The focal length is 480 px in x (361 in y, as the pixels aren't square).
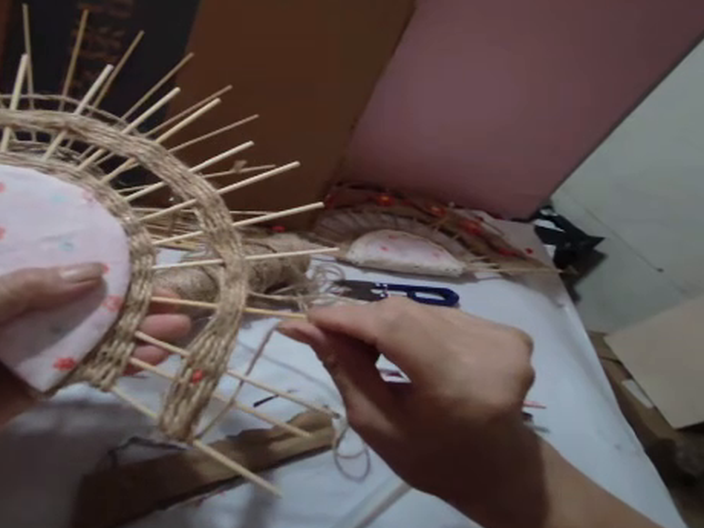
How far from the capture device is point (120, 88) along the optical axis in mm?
337

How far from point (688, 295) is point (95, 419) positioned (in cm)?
153.0

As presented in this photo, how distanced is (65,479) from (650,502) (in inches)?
13.99

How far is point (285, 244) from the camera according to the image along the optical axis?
40.5 cm

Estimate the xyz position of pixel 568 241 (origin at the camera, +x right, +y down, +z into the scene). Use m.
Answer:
(0.677, -0.115, 1.681)

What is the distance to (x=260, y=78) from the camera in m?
0.364

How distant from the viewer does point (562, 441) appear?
16.18 inches

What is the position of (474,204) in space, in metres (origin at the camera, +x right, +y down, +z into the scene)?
(0.156, -0.106, 0.645)

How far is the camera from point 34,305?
180 mm

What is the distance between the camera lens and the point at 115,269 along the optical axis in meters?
0.209

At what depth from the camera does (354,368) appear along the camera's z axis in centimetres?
21.5

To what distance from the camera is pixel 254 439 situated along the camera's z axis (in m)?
0.314

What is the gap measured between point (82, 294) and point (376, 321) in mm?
119

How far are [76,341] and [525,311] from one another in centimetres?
42.0

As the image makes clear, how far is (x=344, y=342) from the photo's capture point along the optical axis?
21.2cm

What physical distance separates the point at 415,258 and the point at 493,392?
0.317m

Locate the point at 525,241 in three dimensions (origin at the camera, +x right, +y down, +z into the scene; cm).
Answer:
(20.4, -4.2, 62.5)
